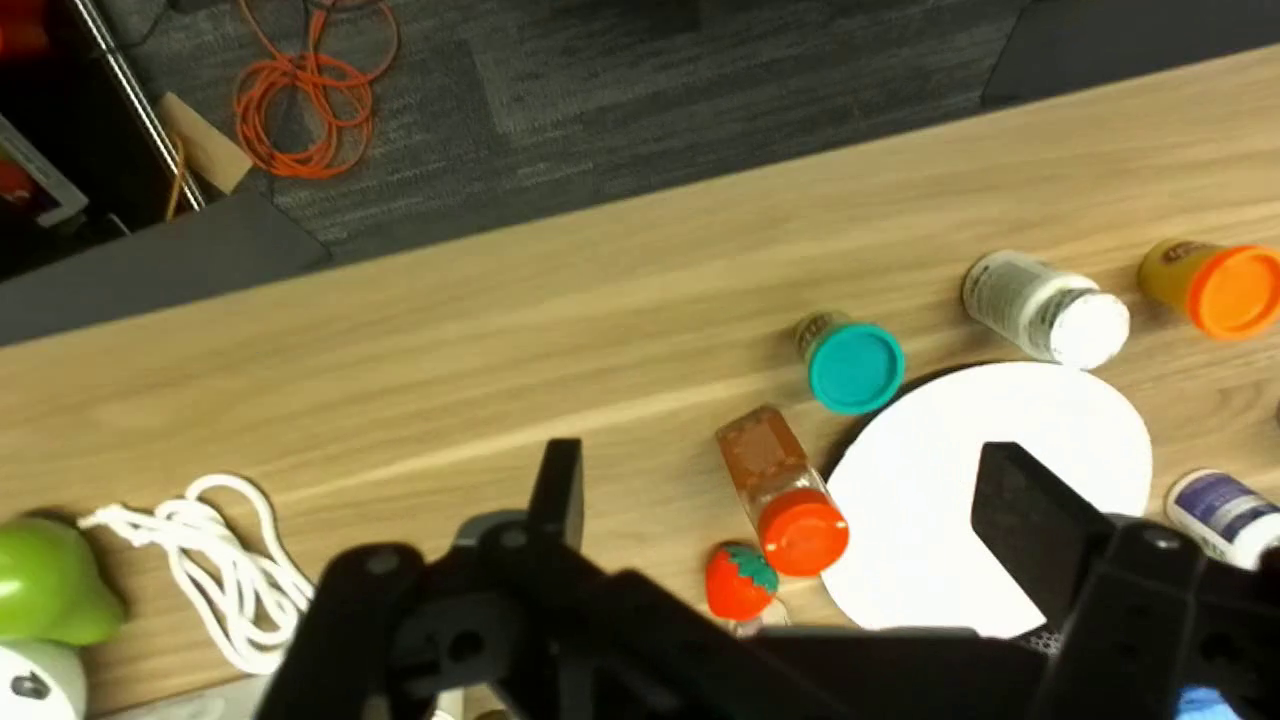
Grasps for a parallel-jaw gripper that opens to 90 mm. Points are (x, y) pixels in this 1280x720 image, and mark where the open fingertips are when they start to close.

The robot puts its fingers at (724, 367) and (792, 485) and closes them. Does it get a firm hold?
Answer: No

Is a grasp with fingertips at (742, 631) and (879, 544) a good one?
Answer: No

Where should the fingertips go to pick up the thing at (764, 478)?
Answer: [[735, 536], [845, 478]]

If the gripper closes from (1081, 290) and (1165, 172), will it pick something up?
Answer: No

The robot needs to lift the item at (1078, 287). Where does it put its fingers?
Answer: [[1017, 368], [1092, 257]]

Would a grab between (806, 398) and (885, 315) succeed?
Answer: Yes

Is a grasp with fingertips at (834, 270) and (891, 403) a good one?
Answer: Yes

